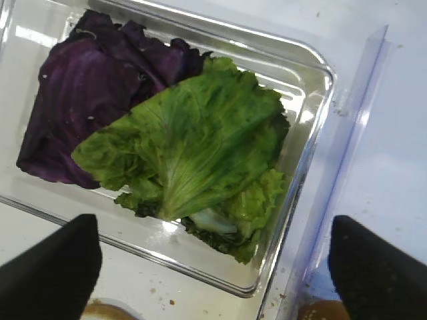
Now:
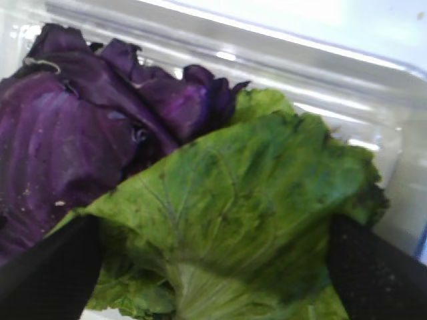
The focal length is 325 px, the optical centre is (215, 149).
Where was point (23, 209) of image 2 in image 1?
[67, 122]
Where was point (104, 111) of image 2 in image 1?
[122, 62]
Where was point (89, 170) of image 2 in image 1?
[111, 97]
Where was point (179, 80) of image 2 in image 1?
[168, 46]
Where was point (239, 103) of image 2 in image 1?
[205, 65]
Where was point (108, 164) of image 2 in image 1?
[123, 94]
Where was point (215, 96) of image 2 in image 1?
[189, 58]
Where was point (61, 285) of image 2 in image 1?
on the gripper
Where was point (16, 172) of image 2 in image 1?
[64, 100]
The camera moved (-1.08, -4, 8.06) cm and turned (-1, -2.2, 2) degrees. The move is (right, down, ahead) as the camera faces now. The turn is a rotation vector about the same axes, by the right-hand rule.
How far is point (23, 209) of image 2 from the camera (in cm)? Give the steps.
Same point in image 1: (67, 122)
Lens distortion: small
With the camera's turn undone = (67, 122) rotated by (1, 2.2, -2) degrees = (81, 122)
Disparity in y = 122 - 209 = -87 px
Pixels from centre = 122 - 149 = -27 px
Depth = (focal length * move down - pixels from centre * move ahead) / disparity = (325 * (-4) - (-27) * 8.06) / (-87) = (-1300 - (-217.62)) / (-87) = -1082.38 / (-87) = 12.4 cm
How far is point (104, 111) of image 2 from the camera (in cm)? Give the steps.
Same point in image 1: (122, 62)
Lens distortion: small
With the camera's turn undone = (122, 62) rotated by (1, 2.2, -2) degrees = (132, 60)
Disparity in y = 60 - 111 = -51 px
Pixels from centre = 60 - 149 = -89 px
Depth = (focal length * move down - pixels from centre * move ahead) / disparity = (325 * (-4) - (-89) * 8.06) / (-51) = (-1300 - (-717.34)) / (-51) = -582.66 / (-51) = 11.4 cm
